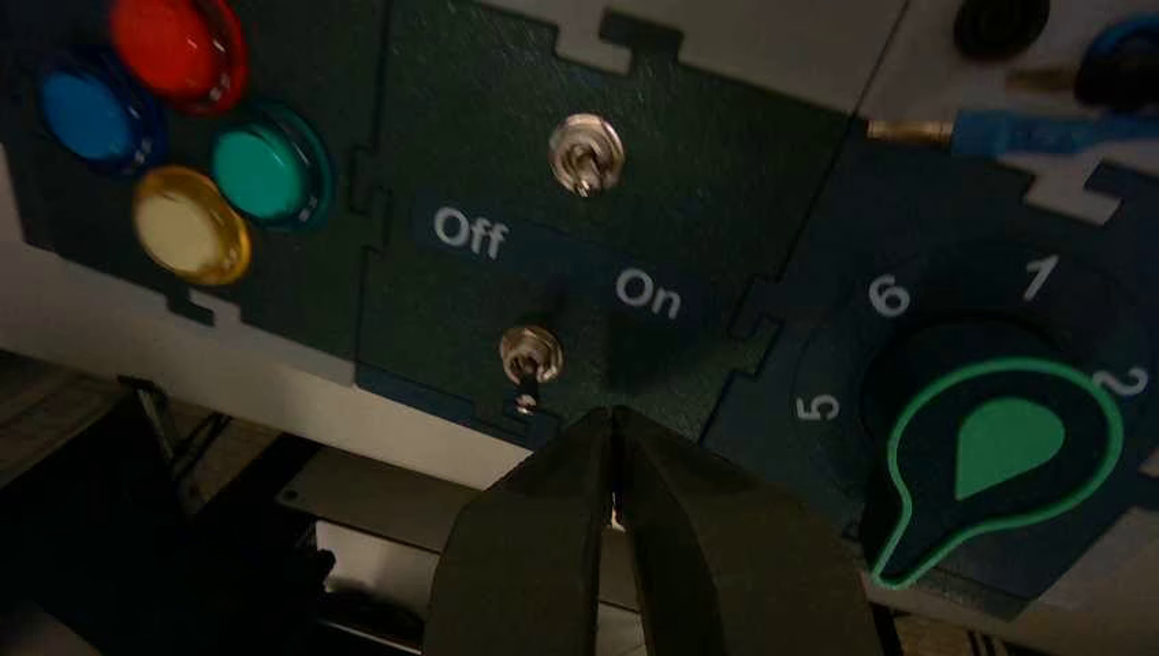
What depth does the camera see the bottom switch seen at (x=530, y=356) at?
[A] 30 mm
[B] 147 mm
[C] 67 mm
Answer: B
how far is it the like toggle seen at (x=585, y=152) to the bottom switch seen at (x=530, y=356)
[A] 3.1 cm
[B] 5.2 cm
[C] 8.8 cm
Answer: B
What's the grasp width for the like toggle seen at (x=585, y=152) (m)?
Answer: 0.016 m
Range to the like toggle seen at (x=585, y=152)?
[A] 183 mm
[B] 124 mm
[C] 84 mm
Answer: B
